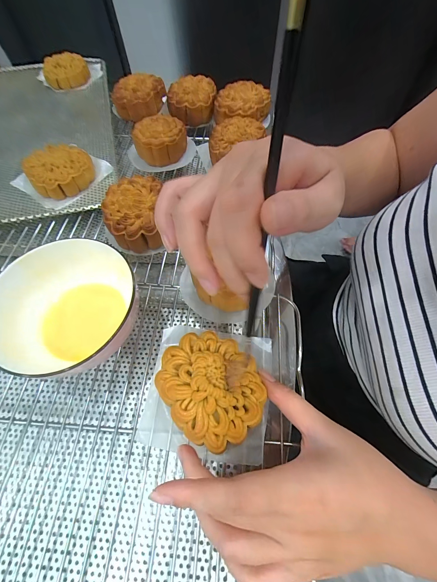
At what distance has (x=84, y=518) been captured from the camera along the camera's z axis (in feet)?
0.67

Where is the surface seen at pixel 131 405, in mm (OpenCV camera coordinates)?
(-82, 108, 242)

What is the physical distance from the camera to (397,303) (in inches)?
8.22

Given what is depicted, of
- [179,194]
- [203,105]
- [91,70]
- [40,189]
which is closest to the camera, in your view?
[179,194]

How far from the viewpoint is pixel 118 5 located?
148.2cm

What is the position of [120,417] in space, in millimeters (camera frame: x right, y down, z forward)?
(-90, 117, 237)

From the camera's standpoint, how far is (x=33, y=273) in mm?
223

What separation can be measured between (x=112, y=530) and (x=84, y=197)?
0.35 meters

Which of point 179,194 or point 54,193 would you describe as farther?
point 54,193

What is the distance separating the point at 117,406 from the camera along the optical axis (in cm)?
24.2

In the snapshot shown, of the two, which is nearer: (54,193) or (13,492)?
(13,492)

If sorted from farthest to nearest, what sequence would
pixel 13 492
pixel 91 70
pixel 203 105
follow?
1. pixel 91 70
2. pixel 203 105
3. pixel 13 492

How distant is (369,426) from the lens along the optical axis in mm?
314

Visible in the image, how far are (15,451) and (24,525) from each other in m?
0.06

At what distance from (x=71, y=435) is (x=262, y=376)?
180mm

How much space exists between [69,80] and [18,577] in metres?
0.68

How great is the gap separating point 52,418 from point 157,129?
35.8 cm

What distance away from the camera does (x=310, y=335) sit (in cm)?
37.3

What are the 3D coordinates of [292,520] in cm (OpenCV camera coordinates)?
(4.2, 12.9, 14.3)

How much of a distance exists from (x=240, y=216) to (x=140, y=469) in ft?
0.74

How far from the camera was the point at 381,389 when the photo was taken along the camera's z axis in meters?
0.22

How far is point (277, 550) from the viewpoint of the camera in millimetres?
146

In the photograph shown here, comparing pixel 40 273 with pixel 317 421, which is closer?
pixel 317 421
